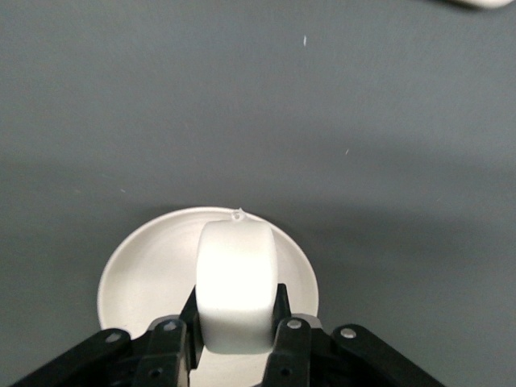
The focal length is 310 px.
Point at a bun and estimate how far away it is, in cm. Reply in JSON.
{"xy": [236, 283], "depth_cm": 12.9}
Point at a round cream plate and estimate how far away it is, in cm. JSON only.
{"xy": [144, 274], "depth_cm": 30.1}
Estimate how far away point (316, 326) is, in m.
0.131
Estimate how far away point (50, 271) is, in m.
0.298
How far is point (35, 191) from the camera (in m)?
0.276
